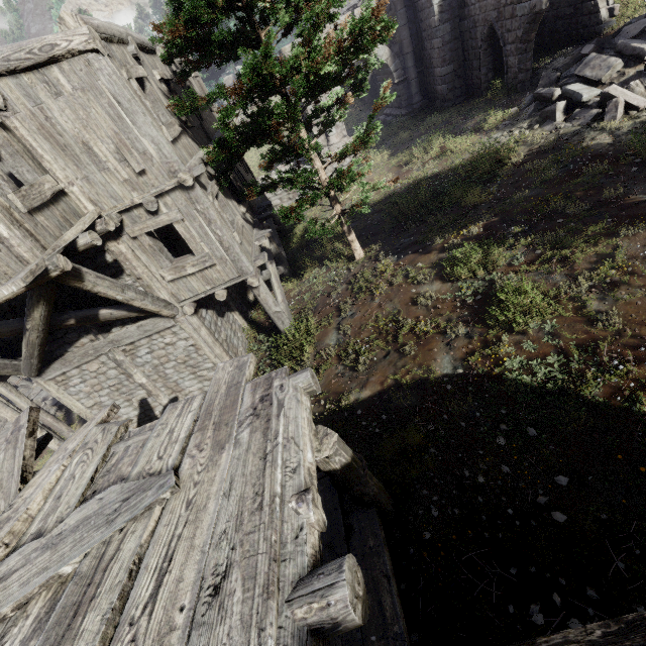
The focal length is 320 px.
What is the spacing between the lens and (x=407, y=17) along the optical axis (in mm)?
17516

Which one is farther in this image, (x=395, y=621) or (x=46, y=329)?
(x=46, y=329)

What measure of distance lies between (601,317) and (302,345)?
22.2 feet

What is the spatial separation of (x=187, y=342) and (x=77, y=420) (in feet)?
35.0

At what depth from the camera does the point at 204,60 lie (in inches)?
330

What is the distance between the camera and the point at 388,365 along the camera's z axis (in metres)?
7.48

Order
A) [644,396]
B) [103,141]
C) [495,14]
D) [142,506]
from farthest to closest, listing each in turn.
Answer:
[495,14], [103,141], [644,396], [142,506]

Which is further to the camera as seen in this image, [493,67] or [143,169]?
[493,67]

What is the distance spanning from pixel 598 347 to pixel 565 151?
717 cm

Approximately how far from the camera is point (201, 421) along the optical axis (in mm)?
3191

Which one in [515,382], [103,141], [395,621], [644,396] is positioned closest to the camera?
[395,621]

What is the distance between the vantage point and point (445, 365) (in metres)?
6.67

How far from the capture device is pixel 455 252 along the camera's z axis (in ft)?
28.9

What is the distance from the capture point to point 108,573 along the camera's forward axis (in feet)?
6.73

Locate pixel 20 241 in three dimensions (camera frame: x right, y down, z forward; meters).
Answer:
(-5.06, -1.36, 5.40)

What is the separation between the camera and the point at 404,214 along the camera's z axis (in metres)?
12.1

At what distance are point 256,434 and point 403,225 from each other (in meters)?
11.1

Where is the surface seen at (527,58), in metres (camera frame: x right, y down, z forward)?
(8.26, -10.71, 13.05)

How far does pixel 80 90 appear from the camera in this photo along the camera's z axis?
243 inches

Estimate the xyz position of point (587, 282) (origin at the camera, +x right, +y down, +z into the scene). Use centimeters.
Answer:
(512, -79, 625)

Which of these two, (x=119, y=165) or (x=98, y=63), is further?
(x=119, y=165)

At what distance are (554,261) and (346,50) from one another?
660 cm

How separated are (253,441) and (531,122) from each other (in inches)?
577
